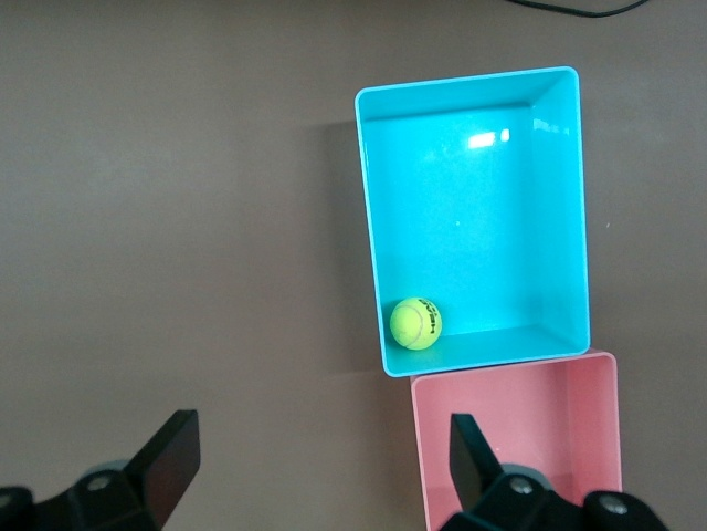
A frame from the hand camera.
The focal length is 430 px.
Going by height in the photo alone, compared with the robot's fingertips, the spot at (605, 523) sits lower.
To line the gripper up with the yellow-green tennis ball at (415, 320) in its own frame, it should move 3.4 inches to the right and 1.8 inches down.
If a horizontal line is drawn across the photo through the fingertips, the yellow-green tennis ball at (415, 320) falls above it.
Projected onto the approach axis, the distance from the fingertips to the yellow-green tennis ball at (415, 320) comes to 14.1 inches.
